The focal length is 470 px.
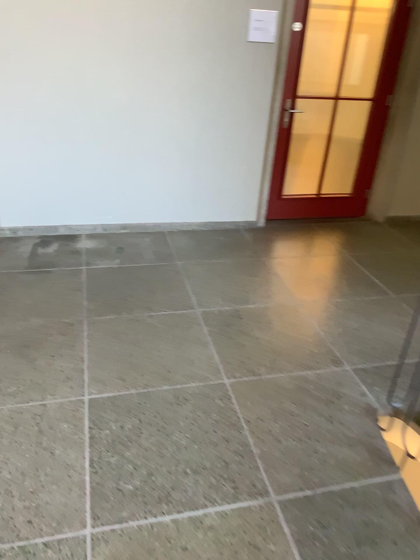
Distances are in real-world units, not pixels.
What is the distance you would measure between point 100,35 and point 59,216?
4.59ft

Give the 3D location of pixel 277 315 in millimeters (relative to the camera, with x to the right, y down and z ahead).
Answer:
(434, 260, 2941)

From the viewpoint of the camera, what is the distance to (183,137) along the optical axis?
372 cm

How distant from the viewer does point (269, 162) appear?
3.97 m

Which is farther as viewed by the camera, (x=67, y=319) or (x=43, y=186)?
(x=43, y=186)

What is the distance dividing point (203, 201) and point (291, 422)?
2.33 m

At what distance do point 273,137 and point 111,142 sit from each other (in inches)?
52.5

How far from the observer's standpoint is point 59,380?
2.27 metres

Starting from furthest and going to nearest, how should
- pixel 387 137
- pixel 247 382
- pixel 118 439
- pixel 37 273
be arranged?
1. pixel 387 137
2. pixel 37 273
3. pixel 247 382
4. pixel 118 439

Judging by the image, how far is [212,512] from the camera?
171 cm

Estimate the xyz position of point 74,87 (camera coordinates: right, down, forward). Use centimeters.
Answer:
(-98, -135, 337)

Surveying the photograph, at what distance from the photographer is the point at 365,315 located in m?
3.00

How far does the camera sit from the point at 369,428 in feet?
7.00

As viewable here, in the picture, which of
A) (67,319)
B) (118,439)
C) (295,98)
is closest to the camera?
(118,439)

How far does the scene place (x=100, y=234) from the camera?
3840mm

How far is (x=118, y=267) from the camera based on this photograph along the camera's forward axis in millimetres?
3387

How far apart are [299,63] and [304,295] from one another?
196cm

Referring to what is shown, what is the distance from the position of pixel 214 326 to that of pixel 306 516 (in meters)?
1.26

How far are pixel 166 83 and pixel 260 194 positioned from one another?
47.8 inches

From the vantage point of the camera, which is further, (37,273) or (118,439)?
(37,273)

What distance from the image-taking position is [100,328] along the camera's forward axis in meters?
2.69

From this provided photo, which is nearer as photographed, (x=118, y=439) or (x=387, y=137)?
(x=118, y=439)

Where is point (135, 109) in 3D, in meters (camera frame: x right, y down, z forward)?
(-0.56, -1.25, 3.53)
